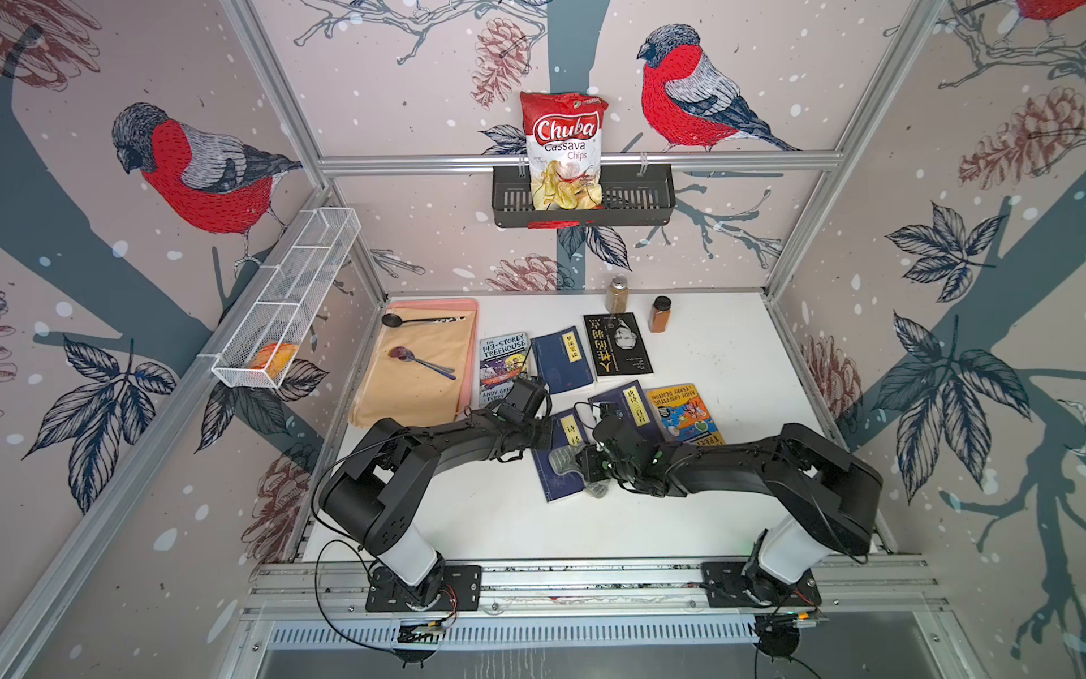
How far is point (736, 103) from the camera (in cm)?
88.6
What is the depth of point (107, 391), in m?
0.526
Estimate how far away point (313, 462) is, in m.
0.945
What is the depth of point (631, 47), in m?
0.809
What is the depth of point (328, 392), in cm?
102.4
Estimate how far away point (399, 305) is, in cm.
120.4
